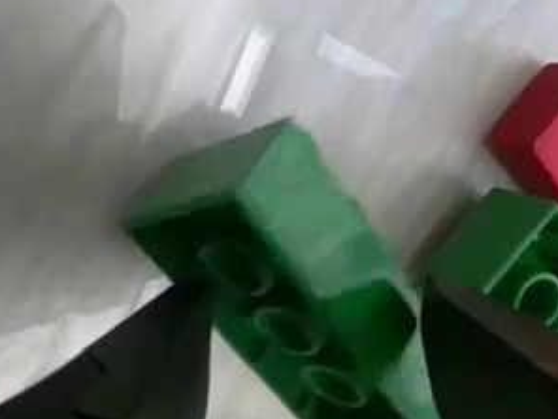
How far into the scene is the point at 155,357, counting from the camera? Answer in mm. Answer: About 73 mm.
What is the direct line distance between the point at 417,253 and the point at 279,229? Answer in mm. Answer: About 64 mm.
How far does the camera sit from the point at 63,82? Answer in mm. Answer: About 109 mm.
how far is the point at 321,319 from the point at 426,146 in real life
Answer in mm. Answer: About 62 mm.
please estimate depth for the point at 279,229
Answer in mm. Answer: About 91 mm.
